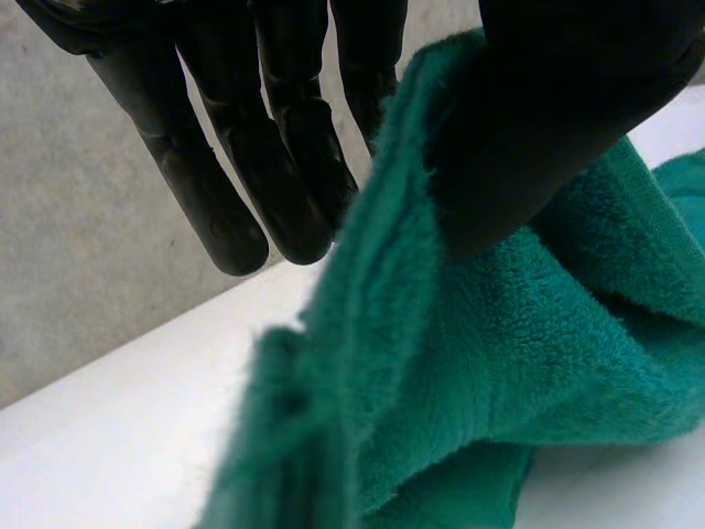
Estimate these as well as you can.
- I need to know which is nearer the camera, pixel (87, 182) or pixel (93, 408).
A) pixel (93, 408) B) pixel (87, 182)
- A
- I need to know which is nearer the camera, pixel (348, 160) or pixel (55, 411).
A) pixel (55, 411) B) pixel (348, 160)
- A
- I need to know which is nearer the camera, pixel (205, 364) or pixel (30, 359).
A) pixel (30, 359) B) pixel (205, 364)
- B
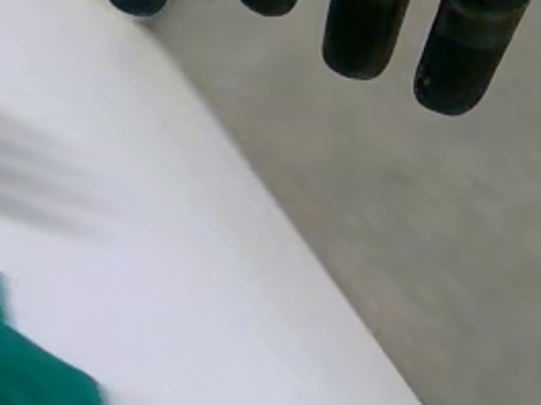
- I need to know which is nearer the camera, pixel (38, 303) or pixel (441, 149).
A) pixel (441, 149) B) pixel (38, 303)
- B
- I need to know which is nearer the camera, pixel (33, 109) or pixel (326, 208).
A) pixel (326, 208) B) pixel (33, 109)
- B
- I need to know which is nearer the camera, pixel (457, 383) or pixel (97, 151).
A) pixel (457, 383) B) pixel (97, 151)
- B
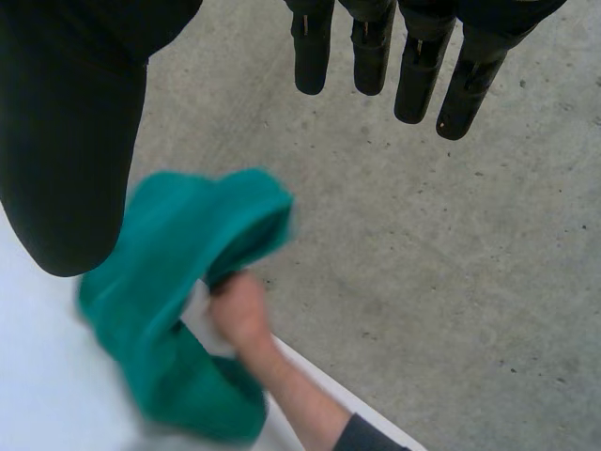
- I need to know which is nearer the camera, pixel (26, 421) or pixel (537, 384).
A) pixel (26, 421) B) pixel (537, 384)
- A
